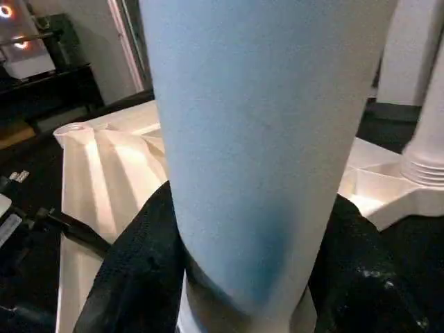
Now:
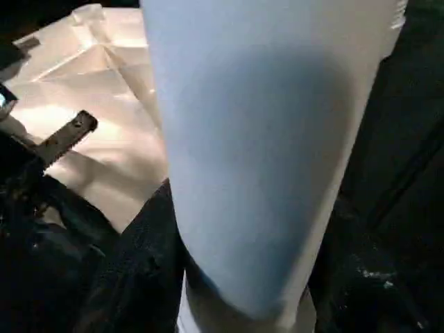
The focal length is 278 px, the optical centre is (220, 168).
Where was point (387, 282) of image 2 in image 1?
on the gripper
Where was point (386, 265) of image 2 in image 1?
on the gripper
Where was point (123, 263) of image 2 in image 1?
on the gripper
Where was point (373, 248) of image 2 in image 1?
on the gripper
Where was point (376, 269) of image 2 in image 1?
on the gripper
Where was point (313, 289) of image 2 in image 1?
on the gripper
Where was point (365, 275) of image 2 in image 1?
on the gripper
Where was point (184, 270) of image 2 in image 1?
on the gripper
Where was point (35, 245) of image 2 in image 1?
out of view
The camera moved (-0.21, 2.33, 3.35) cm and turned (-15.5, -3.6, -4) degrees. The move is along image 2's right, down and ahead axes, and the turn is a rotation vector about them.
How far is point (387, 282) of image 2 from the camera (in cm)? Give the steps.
Match in image 1: it moves with the camera, so can't triangulate
Depth ≈ 5.8 cm
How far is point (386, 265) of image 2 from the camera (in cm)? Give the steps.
Match in image 1: it moves with the camera, so can't triangulate
Depth ≈ 6.1 cm
